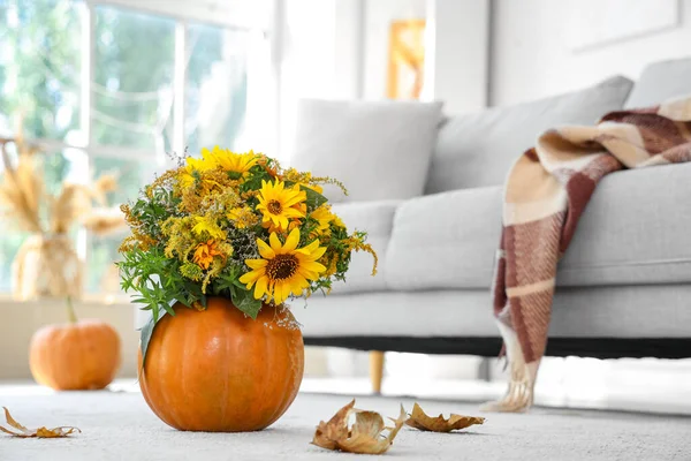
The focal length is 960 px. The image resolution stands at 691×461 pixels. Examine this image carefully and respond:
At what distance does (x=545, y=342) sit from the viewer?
6.72 feet

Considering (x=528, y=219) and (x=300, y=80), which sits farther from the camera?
(x=300, y=80)

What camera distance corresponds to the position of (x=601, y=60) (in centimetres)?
432

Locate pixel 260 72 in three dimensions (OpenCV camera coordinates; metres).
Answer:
(-0.45, -0.84, 5.09)

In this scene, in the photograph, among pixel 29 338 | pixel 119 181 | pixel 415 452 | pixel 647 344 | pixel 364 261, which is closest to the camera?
pixel 415 452

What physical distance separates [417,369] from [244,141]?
1.47 metres

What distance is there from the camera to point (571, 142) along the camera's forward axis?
7.30 feet

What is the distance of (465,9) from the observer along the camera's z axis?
4.83 metres

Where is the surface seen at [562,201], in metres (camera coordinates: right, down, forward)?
(0.47, -0.06, 2.05)

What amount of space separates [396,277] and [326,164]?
2.95ft

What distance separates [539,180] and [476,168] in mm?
1010

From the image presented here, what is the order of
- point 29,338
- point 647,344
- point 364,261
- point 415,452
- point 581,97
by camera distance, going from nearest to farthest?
point 415,452, point 647,344, point 364,261, point 581,97, point 29,338

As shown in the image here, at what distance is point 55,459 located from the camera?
40.8 inches

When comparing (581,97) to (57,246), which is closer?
(581,97)

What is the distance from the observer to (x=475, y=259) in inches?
89.0

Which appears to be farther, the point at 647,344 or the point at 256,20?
the point at 256,20

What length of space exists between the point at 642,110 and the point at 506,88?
8.59 ft

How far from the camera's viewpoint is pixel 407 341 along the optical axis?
8.31 ft

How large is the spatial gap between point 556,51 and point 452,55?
0.54 m

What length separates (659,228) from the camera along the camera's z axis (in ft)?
6.27

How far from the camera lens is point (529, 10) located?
4.74 meters

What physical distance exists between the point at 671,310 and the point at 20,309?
8.71 ft

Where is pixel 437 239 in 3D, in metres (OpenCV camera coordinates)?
(0.23, 0.02, 2.35)
